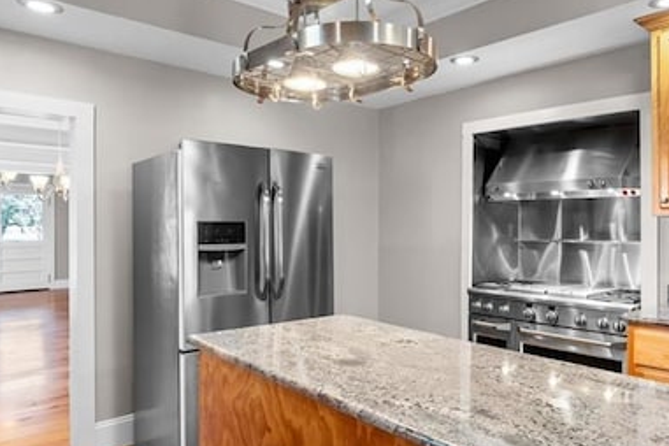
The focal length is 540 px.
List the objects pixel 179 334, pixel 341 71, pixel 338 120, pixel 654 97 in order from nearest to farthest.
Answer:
1. pixel 341 71
2. pixel 654 97
3. pixel 179 334
4. pixel 338 120

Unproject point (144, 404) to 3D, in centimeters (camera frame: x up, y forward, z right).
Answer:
(-106, 333, -108)

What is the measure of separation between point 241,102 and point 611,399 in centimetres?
333

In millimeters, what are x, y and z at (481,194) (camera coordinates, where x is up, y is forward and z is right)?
(213, 3867, 1096)

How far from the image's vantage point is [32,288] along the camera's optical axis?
38.8 feet

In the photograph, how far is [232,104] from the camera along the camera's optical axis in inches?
156

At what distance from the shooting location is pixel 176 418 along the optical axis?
9.71 feet

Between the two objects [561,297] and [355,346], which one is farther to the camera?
[561,297]

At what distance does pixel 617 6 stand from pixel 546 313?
1.72 metres

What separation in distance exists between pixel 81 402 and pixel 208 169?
5.25 feet

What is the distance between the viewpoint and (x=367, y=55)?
1572mm

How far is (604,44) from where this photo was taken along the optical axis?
288 centimetres

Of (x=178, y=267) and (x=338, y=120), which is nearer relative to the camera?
(x=178, y=267)

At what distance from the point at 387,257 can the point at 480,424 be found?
353 centimetres

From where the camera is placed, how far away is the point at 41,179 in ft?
32.1

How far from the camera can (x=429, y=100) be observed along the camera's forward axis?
13.9 feet

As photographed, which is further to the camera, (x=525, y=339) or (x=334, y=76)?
(x=525, y=339)

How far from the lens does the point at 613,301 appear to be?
2.85 metres

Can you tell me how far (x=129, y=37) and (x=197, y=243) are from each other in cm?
123

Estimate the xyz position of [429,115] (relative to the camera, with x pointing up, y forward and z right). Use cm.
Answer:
(86, 423, 77)

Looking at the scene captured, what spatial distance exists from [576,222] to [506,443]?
9.43 ft

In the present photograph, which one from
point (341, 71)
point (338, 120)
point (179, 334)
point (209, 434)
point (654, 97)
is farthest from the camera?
point (338, 120)

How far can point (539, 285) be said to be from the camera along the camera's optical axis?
3.57 meters
